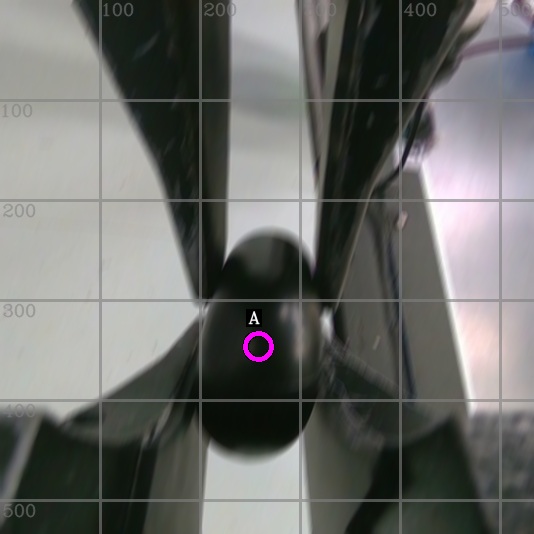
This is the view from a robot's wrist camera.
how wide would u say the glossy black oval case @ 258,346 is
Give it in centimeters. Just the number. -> 2.4
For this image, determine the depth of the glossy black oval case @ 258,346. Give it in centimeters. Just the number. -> 8.9
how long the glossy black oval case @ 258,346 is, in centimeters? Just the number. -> 4.9
